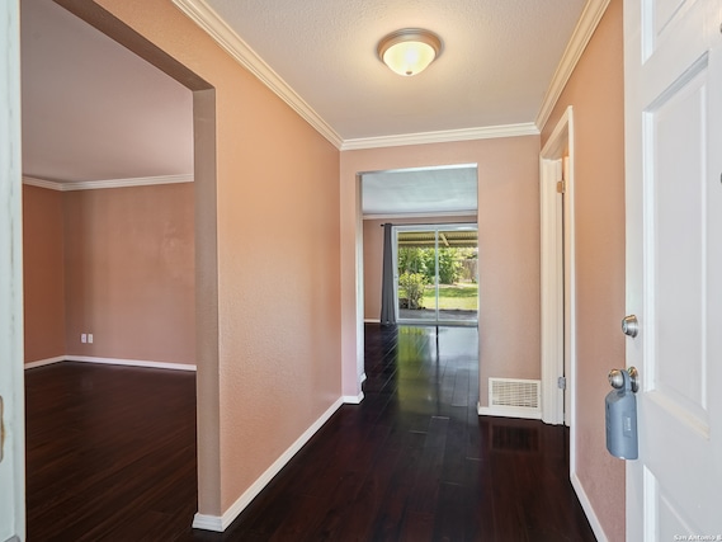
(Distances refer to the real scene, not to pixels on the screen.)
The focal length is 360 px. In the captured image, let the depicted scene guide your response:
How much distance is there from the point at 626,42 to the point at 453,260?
678 centimetres

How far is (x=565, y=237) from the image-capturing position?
8.36ft

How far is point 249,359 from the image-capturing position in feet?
6.39

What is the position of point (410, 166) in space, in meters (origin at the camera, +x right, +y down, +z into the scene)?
(0.43, -0.90, 3.05)

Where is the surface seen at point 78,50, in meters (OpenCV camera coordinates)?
(-1.42, -1.12, 1.87)

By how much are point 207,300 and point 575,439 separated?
204 centimetres

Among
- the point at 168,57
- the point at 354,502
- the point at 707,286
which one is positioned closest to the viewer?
the point at 707,286

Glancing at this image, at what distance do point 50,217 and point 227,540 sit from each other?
4983 mm

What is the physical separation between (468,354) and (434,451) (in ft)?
8.83

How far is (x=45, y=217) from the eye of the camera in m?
4.72

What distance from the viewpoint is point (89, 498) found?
201cm

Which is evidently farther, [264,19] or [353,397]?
[353,397]

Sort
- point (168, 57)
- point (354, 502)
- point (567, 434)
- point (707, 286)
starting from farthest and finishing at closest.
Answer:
point (567, 434) → point (354, 502) → point (168, 57) → point (707, 286)

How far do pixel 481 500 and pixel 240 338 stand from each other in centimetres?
153

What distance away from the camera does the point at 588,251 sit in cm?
163

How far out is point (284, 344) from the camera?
2336 mm

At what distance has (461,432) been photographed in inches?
103

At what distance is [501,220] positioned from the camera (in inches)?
112

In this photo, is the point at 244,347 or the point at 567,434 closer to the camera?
the point at 244,347

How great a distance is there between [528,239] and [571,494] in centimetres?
174

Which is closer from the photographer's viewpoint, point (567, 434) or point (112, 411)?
point (567, 434)

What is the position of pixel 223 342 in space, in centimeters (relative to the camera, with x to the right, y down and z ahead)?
(-66, 34, 175)

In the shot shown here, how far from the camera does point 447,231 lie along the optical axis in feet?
24.5
